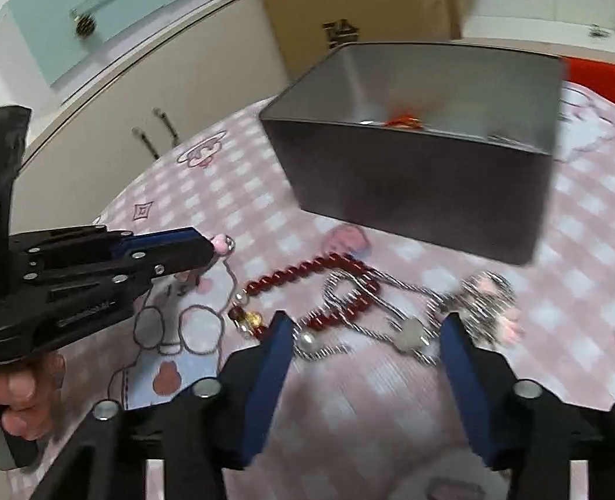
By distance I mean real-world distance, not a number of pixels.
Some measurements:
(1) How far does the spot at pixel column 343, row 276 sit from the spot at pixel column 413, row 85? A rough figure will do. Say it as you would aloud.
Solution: Thirteen centimetres.
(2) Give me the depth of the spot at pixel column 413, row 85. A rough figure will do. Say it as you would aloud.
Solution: Twenty centimetres.
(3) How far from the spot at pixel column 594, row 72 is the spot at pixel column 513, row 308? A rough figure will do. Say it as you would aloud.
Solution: One hundred twenty-one centimetres.
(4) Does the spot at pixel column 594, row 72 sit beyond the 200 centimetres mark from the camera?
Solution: No.
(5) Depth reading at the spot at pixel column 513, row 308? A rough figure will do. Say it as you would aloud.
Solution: Thirteen centimetres.
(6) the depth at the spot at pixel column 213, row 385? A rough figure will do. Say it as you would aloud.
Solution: Eight centimetres.
